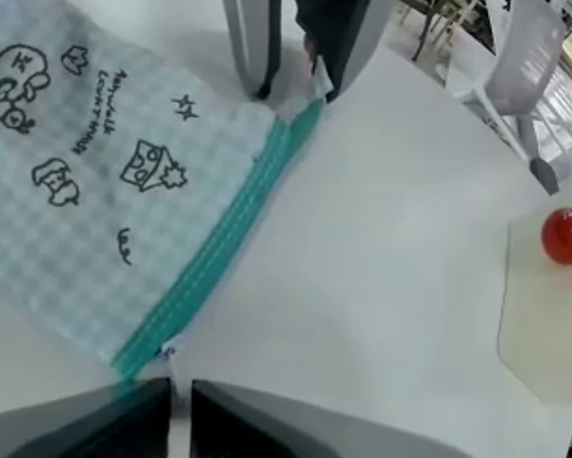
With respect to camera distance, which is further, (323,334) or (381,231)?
(381,231)

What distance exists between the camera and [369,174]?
0.556 feet

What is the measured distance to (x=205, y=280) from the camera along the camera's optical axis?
105 millimetres

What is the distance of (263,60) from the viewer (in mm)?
141

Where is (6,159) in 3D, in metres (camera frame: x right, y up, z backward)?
(-0.118, 0.034, -0.080)

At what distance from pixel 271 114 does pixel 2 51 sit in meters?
0.138

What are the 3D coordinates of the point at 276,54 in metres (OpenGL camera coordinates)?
(0.000, 0.094, -0.144)

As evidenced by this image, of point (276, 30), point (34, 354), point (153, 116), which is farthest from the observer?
point (276, 30)

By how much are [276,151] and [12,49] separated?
140 millimetres

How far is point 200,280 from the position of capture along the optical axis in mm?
104

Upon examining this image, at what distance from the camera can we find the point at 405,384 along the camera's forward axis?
0.130 m

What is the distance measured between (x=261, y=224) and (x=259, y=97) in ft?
0.259

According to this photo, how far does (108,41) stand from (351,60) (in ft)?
0.434

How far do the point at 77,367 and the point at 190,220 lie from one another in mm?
74

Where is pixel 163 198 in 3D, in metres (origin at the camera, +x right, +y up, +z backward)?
(-0.050, 0.013, -0.108)

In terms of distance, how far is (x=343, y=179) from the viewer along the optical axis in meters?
0.160

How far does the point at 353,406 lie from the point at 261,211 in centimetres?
9.8

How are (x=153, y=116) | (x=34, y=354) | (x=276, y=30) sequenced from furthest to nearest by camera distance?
(x=276, y=30), (x=153, y=116), (x=34, y=354)

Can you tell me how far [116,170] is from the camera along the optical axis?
0.104 meters

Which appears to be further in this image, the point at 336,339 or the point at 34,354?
the point at 336,339

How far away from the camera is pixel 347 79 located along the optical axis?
6.39 inches

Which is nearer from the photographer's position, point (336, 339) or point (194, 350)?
point (194, 350)

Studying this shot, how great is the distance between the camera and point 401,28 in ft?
7.461
